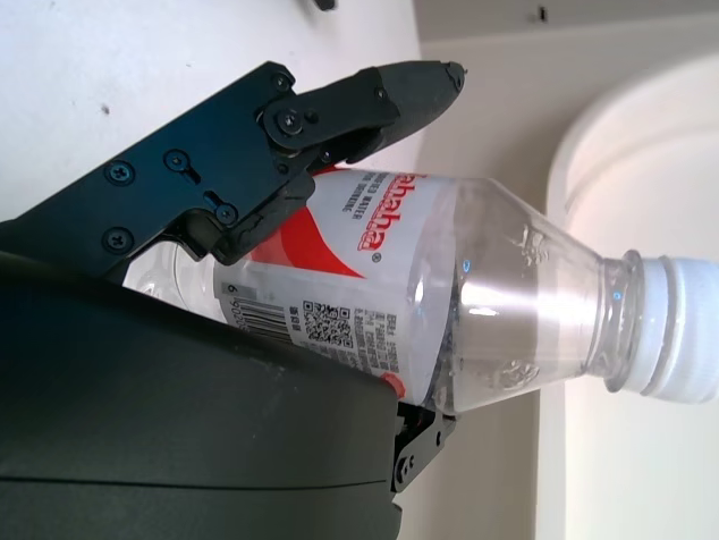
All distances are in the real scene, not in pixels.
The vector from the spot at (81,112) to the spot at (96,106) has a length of 0.010 m.
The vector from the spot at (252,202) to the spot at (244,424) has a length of 0.037 m.
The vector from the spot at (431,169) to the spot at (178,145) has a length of 1.064 m.
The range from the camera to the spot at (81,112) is 0.217 m.
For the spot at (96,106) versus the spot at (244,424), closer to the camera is the spot at (244,424).
